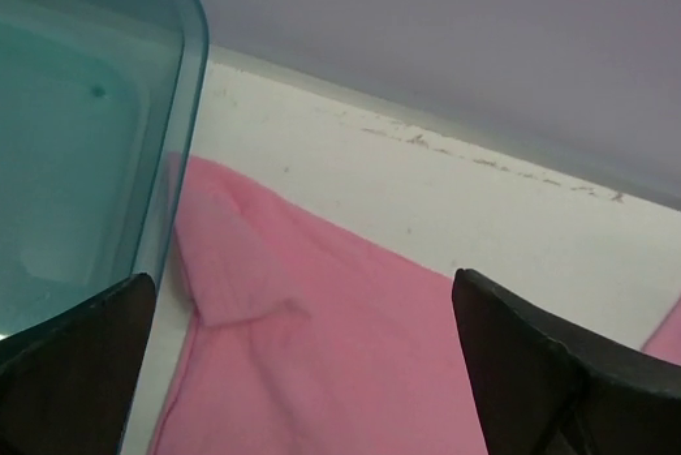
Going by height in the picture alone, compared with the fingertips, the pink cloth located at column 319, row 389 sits lower.
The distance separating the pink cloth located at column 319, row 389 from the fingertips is 8 in.
